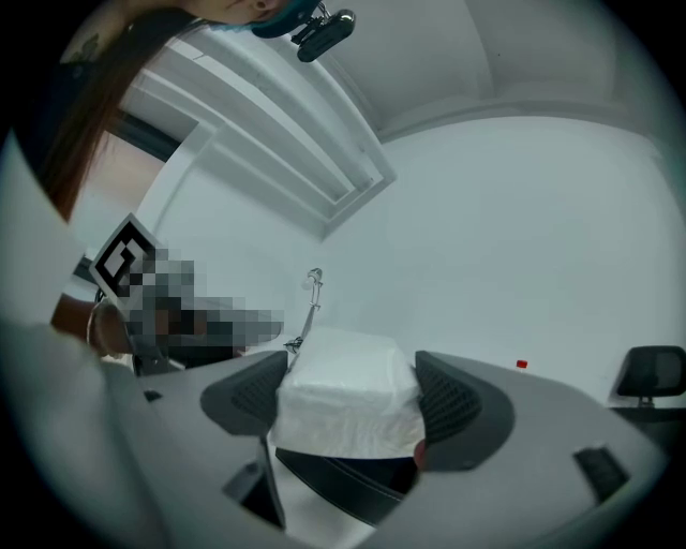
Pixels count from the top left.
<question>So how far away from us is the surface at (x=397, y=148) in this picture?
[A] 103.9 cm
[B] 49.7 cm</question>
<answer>A</answer>
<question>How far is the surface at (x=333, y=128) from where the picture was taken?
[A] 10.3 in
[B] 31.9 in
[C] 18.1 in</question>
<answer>B</answer>
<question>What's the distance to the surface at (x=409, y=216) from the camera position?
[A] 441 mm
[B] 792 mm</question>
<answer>B</answer>
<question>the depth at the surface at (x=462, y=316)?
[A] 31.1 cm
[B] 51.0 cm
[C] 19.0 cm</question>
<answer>B</answer>
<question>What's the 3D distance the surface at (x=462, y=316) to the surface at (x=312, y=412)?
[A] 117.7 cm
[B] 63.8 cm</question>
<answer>B</answer>
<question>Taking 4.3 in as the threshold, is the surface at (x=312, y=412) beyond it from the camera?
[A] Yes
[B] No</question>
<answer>B</answer>
